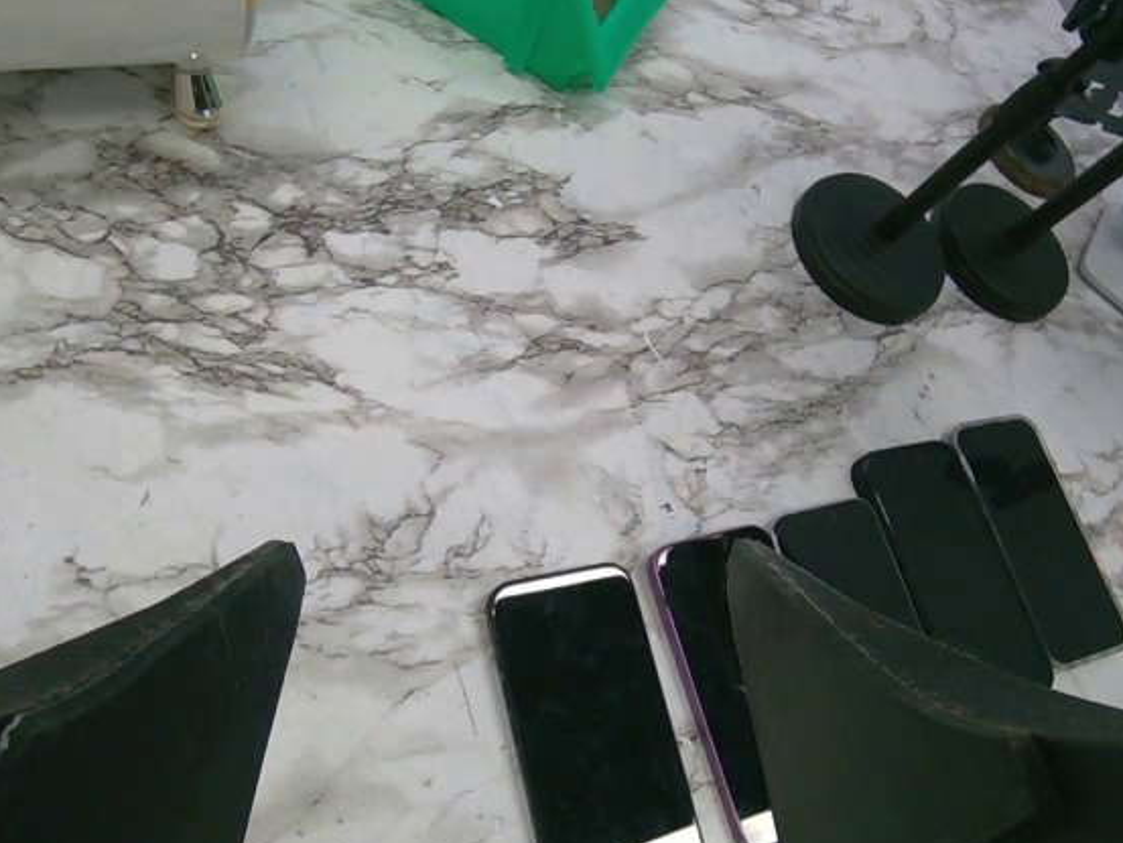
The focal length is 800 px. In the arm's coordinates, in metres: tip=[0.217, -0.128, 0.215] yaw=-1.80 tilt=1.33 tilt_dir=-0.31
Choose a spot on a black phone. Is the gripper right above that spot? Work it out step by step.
Black phone: at (916, 484)
Where the gripper would land: (376, 707)
Error right in the image ~ 0.292 m
Error up in the image ~ 0.132 m
Image right, in the arm's axes = (cos(yaw), sin(yaw)) = (cos(-1.80), sin(-1.80)) = (-0.227, -0.974)
Image up, in the arm's axes = (-sin(yaw), cos(yaw)) = (0.974, -0.227)
Move = error right * image right + error up * image up = 0.292 * (-0.227, -0.974) + 0.132 * (0.974, -0.227) = (0.062, -0.314) m
Goal = tip + move = (0.217, -0.128) + (0.062, -0.314) = (0.279, -0.442) m
Distance to move = sqrt(0.062**2 + (-0.314)**2) = 0.320 m
Lined up (within 0.02 m)? 0.320 >= 0.02, so no
